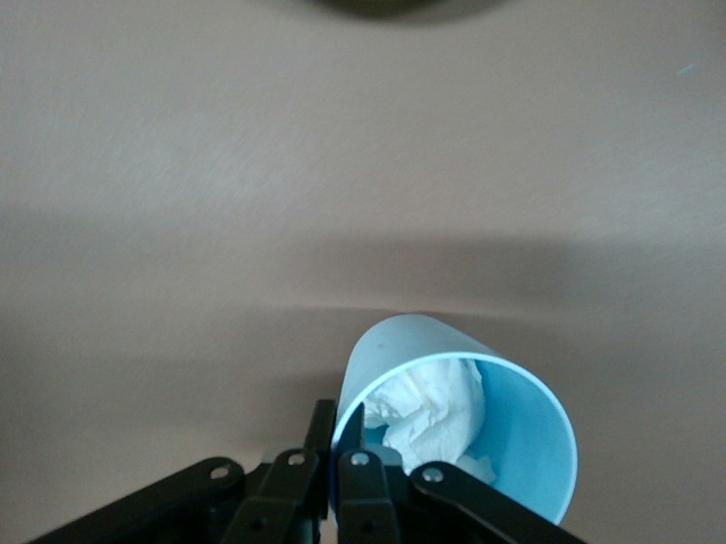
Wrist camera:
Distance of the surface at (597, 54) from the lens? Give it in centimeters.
approximately 20 centimeters

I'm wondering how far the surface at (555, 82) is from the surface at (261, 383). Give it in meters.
approximately 0.20 meters

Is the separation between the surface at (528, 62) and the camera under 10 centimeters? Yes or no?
no

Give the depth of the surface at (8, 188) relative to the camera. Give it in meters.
approximately 0.21 meters

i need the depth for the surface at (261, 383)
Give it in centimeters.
approximately 22 centimeters

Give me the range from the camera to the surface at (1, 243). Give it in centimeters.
approximately 21 centimeters

